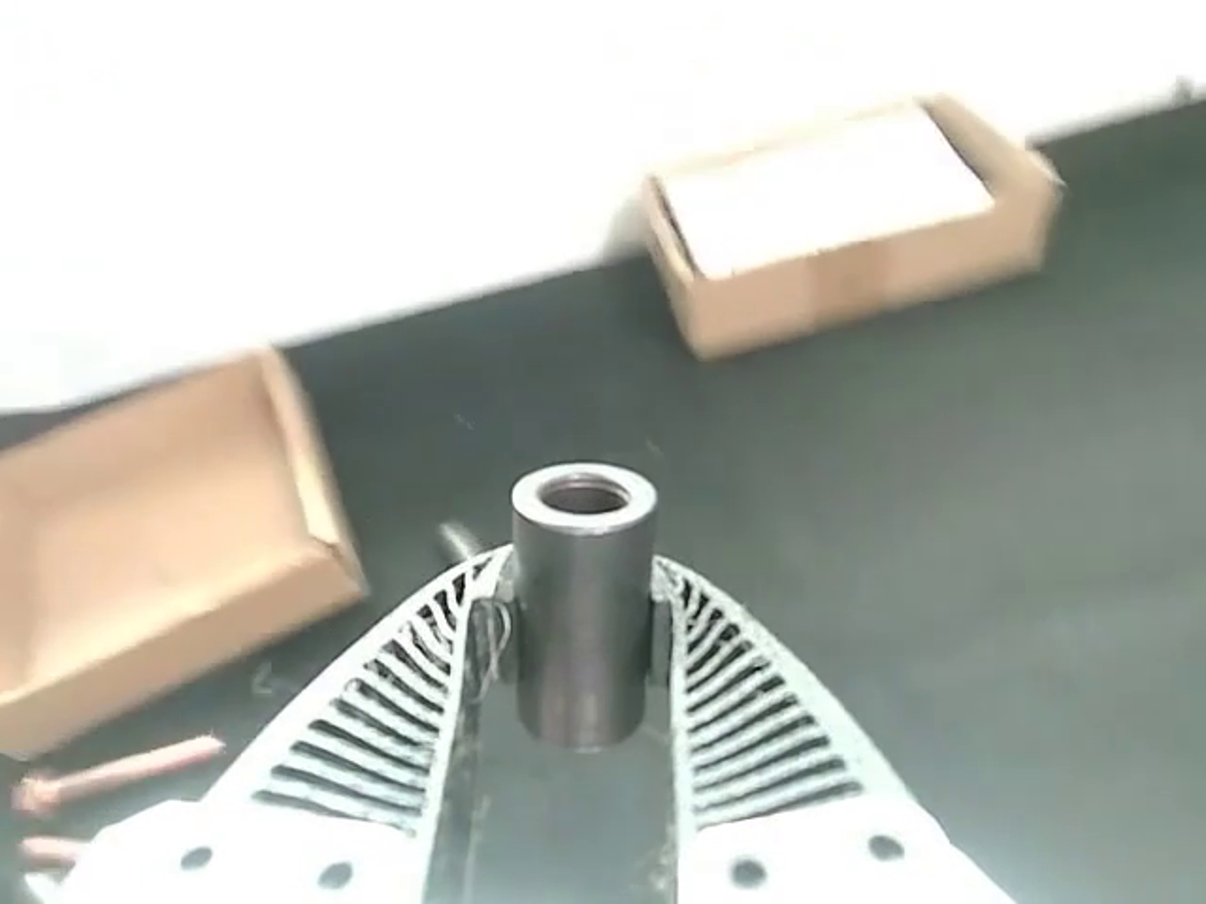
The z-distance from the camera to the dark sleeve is 11.6 cm.
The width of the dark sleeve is 1.9 cm.
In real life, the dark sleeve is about 4.2 cm long.
